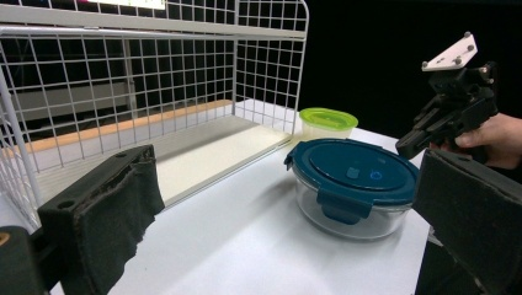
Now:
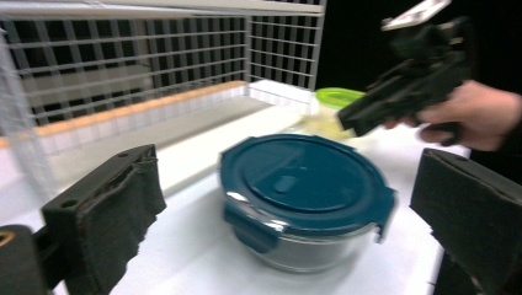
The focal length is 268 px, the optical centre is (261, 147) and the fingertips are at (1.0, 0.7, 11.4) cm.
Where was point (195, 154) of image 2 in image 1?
[182, 172]
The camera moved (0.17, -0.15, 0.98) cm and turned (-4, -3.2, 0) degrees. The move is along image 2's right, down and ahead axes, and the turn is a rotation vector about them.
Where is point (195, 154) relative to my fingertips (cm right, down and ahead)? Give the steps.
Same point in image 1: (182, 172)
Lens distortion: small
Without the rotation = (182, 172) rotated by (4, 3.2, 0) degrees = (198, 153)
Disparity in x = 198 - 195 = 3 px, too small to triangulate
Estimated depth ≈ 36.0 cm
Right of the camera = (x - centre x) · depth / focal length = (195 - 261) · 36.0 / 268 = -8.9 cm
Down from the camera = (y - centre y) · depth / focal length = (154 - 147) · 36.0 / 268 = 0.9 cm
Offset = (right, down, depth) - fingertips = (-8.9, 0.9, 36.0) - (1.0, 0.7, 11.4) = (-9.9, 0.2, 24.6) cm
Would closing now pinch that exact spot? no
